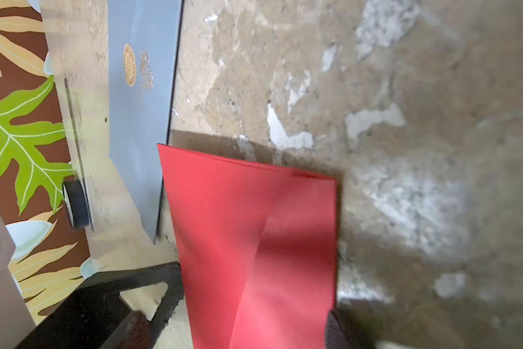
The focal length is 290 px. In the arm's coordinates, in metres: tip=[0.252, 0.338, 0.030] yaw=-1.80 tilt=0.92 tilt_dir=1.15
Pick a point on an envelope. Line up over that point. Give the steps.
Envelope: pixel (253, 216)
Going straight down, the gripper lands at: (282, 296)
Gap right in the picture ≈ -0.017 m
Gap up in the picture ≈ 0.024 m
Picture right, in the arm's axes = (cos(yaw), sin(yaw)) = (cos(-1.80), sin(-1.80)) = (-0.227, -0.974)
Picture up, in the arm's axes = (-sin(yaw), cos(yaw)) = (0.974, -0.227)
Move = gap right · picture right + gap up · picture up = -0.017 · (-0.227, -0.974) + 0.024 · (0.974, -0.227) = (0.027, 0.011) m
New position = tip + move = (0.252, 0.338) + (0.027, 0.011) = (0.279, 0.349) m
Length of the move = √(0.027² + 0.011²) = 0.029 m
Lined up before moving (within 0.02 m)? 0.029 ≥ 0.02, so no
